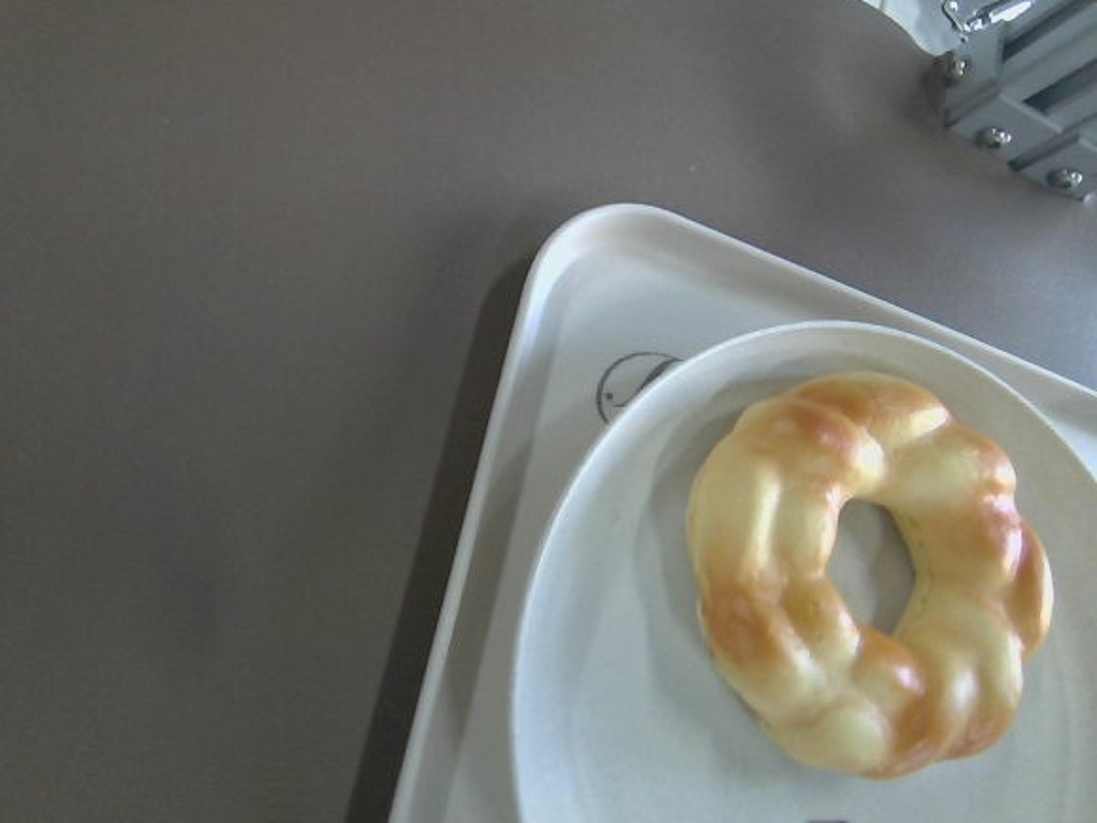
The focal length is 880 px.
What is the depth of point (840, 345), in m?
0.24
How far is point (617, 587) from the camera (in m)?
0.22
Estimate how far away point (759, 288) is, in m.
0.27
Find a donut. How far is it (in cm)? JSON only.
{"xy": [855, 699], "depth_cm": 20.9}
